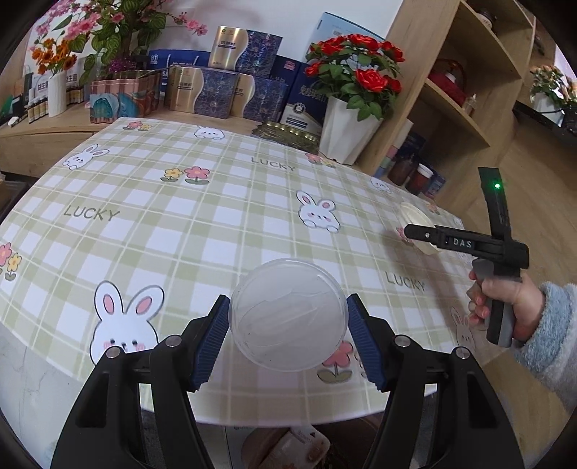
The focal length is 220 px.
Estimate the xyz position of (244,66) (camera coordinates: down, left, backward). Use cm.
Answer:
(-56.2, 13.7, -54.7)

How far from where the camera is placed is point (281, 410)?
0.143m

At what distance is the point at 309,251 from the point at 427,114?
98.3 centimetres

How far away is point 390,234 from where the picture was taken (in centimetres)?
39.3

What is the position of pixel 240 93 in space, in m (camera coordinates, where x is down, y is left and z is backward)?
(-0.497, 0.158, -0.623)

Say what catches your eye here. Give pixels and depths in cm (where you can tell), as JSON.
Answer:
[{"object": "bin", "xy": [284, 447]}, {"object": "wooden ledge", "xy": [47, 126]}, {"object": "clear round lid", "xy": [288, 314]}, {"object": "white rose pot", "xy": [346, 133], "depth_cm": 56.3}]

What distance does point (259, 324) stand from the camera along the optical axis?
0.124m

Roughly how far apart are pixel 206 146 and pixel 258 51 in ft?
1.407

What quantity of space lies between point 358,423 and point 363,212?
0.359m

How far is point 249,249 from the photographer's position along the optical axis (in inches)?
10.07

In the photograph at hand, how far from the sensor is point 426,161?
0.865 metres

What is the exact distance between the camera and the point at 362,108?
43.9 centimetres

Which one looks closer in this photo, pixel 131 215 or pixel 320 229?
pixel 131 215

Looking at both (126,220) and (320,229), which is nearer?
(126,220)

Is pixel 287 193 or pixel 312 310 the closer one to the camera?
pixel 312 310

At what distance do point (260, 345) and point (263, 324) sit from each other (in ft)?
0.041

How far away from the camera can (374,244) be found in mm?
352

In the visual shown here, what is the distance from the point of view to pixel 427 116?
0.762 metres
